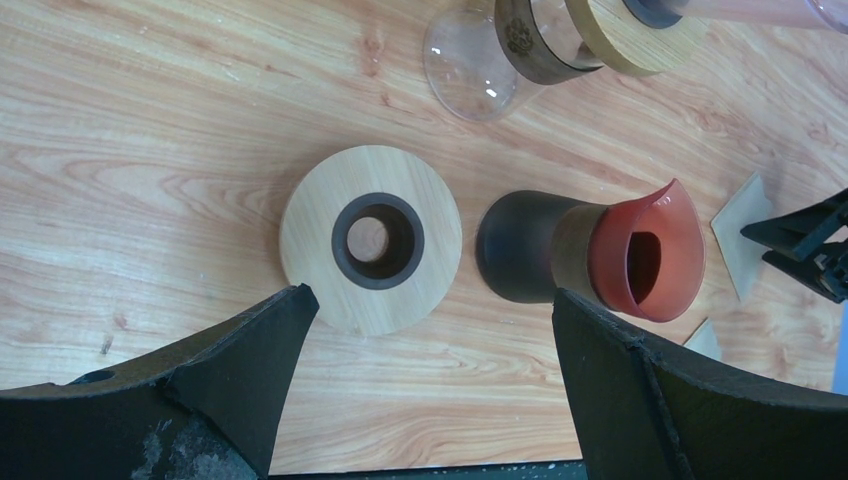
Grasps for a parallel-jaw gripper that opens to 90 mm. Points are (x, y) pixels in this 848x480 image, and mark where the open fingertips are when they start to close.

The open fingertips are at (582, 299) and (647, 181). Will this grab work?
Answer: Yes

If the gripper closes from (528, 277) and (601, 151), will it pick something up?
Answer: No

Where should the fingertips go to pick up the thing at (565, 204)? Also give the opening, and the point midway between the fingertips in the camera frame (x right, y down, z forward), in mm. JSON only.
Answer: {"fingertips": [[611, 322], [623, 175]], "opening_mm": 90, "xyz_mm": [114, 3, 264]}

